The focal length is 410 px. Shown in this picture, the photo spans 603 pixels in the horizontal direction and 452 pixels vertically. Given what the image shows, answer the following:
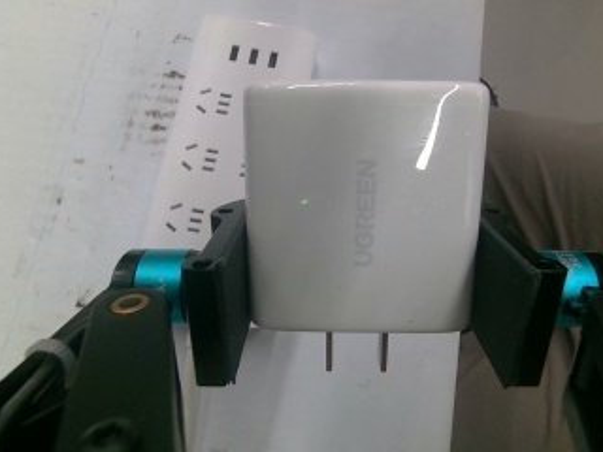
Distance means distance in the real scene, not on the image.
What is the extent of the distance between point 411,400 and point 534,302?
224 mm

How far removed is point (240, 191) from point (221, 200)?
1.4 centimetres

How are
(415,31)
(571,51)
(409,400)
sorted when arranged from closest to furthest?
1. (409,400)
2. (415,31)
3. (571,51)

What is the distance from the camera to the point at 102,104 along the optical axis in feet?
1.026

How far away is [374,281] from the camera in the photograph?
90 millimetres

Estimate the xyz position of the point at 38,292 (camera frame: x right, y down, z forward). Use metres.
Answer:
(-0.176, 0.045, 0.281)

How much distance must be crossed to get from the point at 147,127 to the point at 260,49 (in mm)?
101

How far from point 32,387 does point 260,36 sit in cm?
28.3

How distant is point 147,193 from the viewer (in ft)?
0.977

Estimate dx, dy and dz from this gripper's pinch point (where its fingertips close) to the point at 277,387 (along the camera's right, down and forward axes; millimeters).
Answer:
(-30, 98, 156)

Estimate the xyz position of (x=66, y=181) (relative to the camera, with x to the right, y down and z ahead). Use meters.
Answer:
(-0.168, -0.032, 0.299)

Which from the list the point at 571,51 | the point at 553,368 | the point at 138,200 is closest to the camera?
the point at 138,200

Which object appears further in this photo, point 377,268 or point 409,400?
point 409,400

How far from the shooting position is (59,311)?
278 mm

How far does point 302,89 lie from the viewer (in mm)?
83

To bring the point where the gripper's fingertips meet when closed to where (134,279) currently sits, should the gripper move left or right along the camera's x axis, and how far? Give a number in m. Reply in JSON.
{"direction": "left", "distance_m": 0.048}

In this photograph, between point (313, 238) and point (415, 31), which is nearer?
point (313, 238)

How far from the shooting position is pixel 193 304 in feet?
0.250

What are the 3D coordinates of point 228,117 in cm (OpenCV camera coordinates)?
(-4.9, -7.4, 28.0)

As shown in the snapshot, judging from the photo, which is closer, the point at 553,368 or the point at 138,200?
the point at 138,200

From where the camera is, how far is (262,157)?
0.087m

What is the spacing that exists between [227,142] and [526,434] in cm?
37.8

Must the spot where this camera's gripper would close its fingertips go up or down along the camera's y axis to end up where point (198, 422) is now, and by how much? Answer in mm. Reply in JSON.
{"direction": "down", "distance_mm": 118}

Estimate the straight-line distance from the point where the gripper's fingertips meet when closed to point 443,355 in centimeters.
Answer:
19.8

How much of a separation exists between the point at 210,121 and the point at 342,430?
222mm

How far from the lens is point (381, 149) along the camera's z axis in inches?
3.30

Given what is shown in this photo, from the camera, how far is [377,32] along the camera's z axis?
331 mm
